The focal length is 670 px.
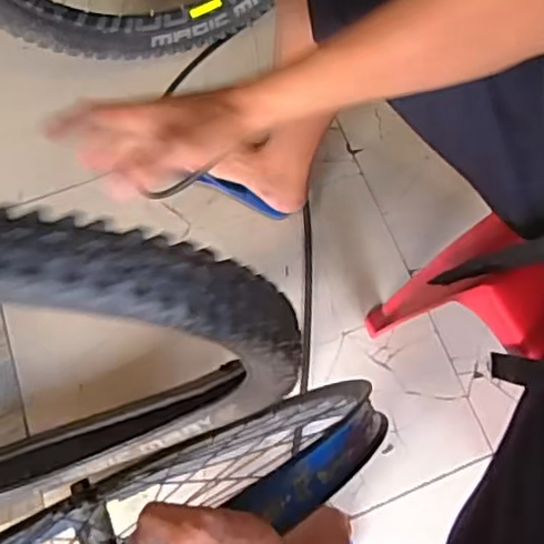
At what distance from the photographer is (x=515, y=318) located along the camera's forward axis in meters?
0.618

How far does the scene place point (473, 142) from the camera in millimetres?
575

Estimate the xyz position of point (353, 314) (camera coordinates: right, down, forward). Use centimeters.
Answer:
(12.5, 5.5, 105.2)

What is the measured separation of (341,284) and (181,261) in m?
0.585

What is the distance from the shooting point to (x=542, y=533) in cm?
49.4

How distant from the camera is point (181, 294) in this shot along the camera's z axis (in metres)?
0.500

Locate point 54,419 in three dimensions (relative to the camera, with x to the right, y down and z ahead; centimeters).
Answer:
(-29.4, 18.8, 97.7)

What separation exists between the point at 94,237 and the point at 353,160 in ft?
2.279

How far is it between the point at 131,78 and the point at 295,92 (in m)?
0.766

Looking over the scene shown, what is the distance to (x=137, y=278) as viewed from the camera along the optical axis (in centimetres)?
47.7

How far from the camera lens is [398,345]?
1035 millimetres

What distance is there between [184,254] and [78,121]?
0.135 m

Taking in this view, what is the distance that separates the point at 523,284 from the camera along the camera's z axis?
0.612 meters

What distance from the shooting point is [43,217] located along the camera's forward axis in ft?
1.538

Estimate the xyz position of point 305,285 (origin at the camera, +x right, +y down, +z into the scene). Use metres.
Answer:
(0.053, 0.012, 1.057)

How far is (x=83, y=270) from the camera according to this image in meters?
0.453
